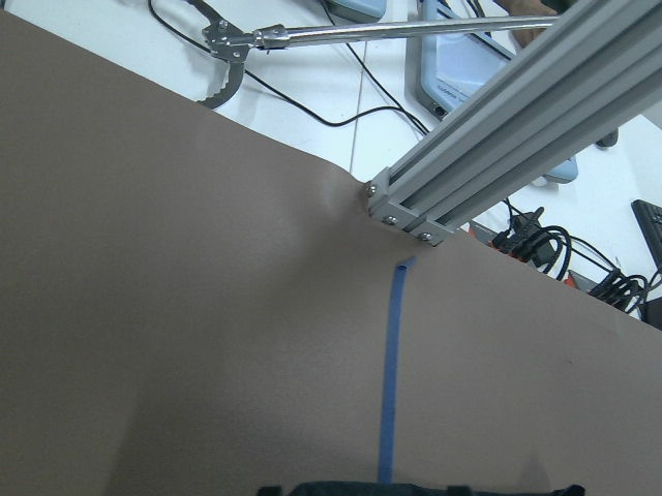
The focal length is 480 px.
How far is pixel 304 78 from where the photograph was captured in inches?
21.53

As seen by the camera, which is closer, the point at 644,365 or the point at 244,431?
the point at 244,431

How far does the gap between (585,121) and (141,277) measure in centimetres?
24.9

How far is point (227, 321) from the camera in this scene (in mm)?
262

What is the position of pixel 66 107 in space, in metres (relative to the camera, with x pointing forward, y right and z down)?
(0.266, -0.147, -0.079)

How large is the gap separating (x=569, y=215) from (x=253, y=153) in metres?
0.571

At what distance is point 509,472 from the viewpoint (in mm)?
321

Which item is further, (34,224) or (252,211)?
(252,211)

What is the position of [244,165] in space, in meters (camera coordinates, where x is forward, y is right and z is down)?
(0.312, -0.056, -0.055)

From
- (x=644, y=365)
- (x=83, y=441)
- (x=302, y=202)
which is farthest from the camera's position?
(x=644, y=365)

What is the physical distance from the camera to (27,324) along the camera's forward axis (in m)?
0.213

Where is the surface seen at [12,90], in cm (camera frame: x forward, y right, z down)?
(25.4, -16.9, -8.5)

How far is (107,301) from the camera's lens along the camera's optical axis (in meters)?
0.235

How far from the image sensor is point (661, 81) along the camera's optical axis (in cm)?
23.1

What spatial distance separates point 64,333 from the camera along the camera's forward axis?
0.219 m

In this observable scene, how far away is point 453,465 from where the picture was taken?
30.0cm

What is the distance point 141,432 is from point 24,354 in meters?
0.061

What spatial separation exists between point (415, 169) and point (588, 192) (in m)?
0.603

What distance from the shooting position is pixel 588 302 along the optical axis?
0.459 metres

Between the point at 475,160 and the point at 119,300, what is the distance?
21.4 cm

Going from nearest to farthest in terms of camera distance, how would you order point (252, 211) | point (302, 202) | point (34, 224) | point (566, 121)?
point (34, 224), point (566, 121), point (252, 211), point (302, 202)

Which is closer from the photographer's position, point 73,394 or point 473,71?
point 73,394
